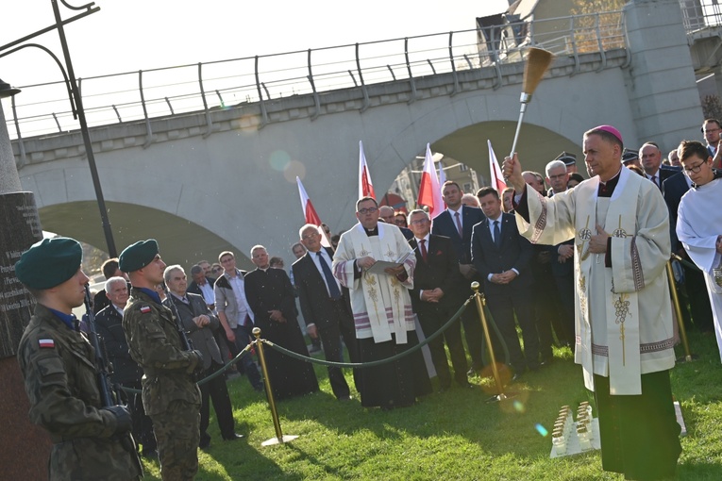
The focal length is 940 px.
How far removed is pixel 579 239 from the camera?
657cm

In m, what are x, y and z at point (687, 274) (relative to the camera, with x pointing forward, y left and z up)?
(11.10, -3.87, -0.41)

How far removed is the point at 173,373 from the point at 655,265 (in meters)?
3.30

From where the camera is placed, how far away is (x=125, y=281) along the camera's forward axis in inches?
395

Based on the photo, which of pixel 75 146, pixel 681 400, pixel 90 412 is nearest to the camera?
pixel 90 412

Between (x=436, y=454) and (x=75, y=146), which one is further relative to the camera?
(x=75, y=146)

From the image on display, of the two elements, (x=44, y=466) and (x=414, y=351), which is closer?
(x=44, y=466)

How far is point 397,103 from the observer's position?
2356 cm

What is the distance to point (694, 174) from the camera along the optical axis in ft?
25.3

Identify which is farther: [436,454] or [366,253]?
[366,253]

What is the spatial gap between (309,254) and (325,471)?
14.1ft

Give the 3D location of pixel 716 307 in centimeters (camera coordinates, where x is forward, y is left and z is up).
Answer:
(745, -283, -54)

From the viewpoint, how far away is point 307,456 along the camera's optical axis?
925 centimetres

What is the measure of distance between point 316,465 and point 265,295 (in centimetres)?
453

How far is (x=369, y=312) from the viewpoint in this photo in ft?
35.1

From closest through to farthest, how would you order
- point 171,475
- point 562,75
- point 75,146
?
point 171,475 < point 75,146 < point 562,75

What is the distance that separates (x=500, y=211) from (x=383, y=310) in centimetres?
179

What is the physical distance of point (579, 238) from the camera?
21.5 feet

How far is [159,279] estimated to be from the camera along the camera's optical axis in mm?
6414

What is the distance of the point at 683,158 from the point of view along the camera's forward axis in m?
7.70

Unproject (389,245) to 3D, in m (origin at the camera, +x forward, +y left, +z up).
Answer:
(10.86, -0.33, -0.06)

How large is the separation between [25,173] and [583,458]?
14.6 m

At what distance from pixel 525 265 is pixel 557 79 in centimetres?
1732
